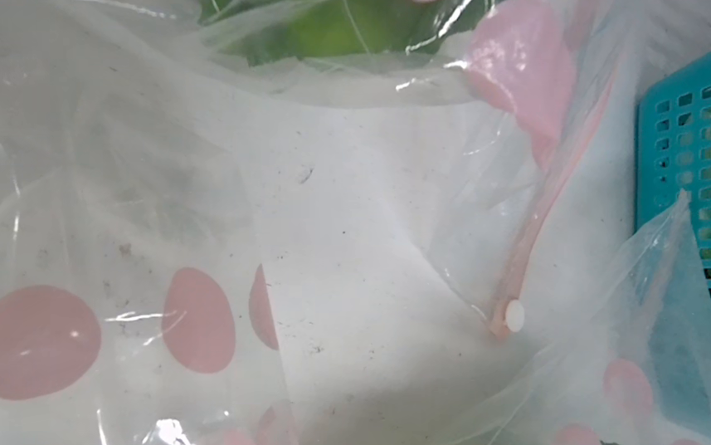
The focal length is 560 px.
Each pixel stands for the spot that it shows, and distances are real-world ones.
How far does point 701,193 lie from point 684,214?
0.013 meters

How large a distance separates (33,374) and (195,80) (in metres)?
0.111

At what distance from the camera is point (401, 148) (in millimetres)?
264

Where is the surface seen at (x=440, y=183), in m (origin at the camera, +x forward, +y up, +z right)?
(0.278, 0.015, 0.038)

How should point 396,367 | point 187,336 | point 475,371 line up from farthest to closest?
point 475,371
point 396,367
point 187,336

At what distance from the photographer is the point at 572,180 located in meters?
0.352

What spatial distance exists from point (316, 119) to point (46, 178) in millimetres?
108

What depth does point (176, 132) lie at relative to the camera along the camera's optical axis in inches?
7.85

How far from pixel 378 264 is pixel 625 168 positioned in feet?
0.701

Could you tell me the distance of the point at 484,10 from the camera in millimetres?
149

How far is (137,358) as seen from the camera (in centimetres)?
18.3

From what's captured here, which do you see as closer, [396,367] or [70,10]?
[70,10]

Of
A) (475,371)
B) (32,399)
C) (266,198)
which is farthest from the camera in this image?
(475,371)

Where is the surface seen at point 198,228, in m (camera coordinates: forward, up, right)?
(0.201, -0.003, -0.058)

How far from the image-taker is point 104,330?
0.178 meters

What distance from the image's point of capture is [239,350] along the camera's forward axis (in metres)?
0.207

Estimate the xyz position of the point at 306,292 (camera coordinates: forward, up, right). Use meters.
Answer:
(0.227, -0.028, -0.021)

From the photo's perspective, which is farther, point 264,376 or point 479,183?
point 479,183

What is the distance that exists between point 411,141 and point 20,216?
0.550 ft

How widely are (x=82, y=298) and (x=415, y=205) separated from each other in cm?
15.2

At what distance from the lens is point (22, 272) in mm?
164

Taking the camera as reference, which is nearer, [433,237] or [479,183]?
[433,237]

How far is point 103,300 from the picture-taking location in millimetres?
178
